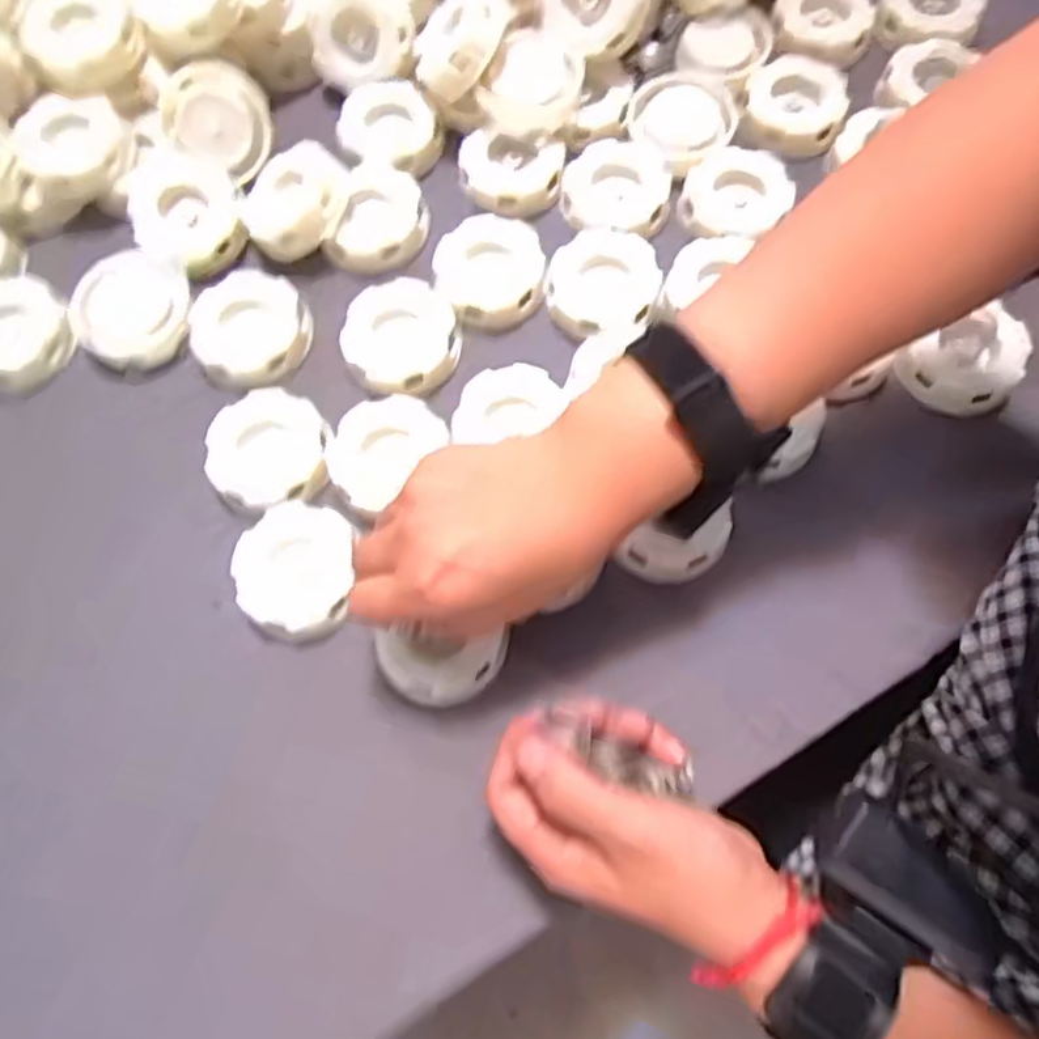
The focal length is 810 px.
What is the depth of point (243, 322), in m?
0.442
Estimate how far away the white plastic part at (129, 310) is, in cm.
45.8
